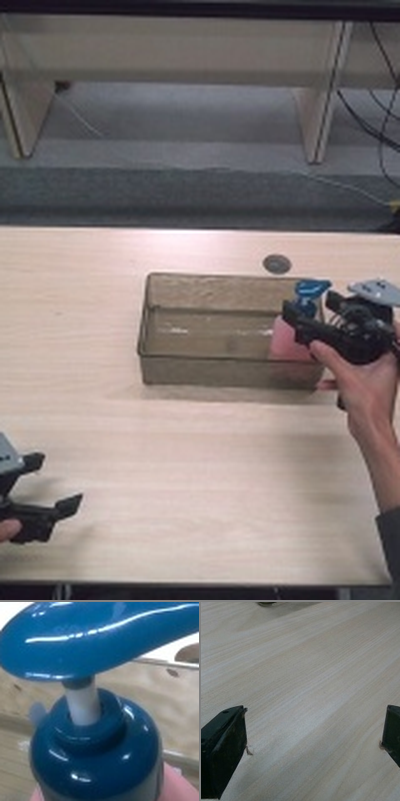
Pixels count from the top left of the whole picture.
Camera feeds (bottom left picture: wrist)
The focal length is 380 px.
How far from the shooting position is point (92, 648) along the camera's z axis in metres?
0.074

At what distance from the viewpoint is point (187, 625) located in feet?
0.255

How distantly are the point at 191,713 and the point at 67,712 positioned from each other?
6.01 inches

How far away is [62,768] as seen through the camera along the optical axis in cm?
10.1

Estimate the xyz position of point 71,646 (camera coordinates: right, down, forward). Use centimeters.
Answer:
(-0.6, -1.1, 7.4)

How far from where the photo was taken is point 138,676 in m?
0.239

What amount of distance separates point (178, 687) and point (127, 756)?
137mm

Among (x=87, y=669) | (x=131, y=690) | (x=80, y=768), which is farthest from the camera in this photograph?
(x=131, y=690)

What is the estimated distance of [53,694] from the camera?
27.9cm

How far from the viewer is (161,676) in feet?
0.757

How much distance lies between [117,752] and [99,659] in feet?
0.111

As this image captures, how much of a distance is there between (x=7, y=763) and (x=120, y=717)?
0.648ft

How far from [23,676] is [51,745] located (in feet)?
0.105

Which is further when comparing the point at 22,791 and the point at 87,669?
the point at 22,791

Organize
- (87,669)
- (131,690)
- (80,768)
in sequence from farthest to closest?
(131,690) → (80,768) → (87,669)

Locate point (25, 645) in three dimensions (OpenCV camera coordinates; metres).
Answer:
(-0.015, -0.011, 0.076)

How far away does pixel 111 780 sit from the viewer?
10.0 centimetres

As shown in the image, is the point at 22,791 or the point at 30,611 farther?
the point at 22,791

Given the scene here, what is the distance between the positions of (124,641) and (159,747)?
0.042 meters

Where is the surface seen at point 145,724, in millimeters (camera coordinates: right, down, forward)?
(12, 6, 107)

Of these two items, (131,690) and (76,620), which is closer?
(76,620)

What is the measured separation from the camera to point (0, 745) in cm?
29.3

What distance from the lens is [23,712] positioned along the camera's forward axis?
0.307 metres
